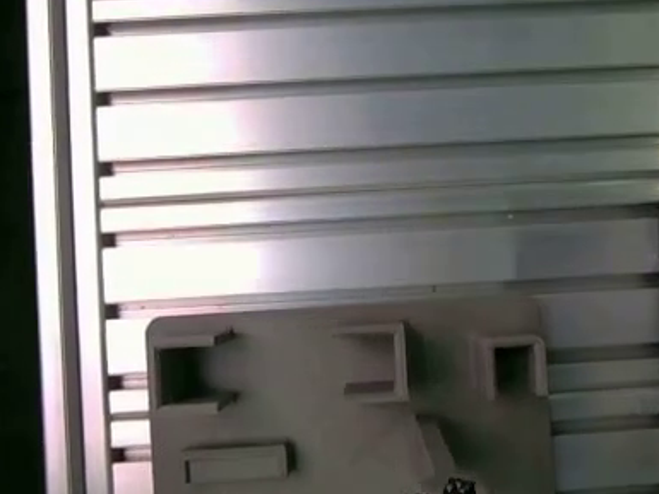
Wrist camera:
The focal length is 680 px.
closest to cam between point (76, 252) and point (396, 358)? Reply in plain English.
That would be point (396, 358).
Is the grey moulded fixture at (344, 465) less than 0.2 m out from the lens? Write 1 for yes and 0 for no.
0
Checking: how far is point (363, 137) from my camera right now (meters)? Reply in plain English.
0.384 m, roughly.
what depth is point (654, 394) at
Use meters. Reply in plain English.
0.365 m from the camera.
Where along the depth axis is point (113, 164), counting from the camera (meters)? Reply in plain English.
Estimated at 0.396 m.
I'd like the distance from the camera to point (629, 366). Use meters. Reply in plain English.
Maybe 0.367 m.
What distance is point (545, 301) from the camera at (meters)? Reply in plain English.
The depth is 0.371 m.
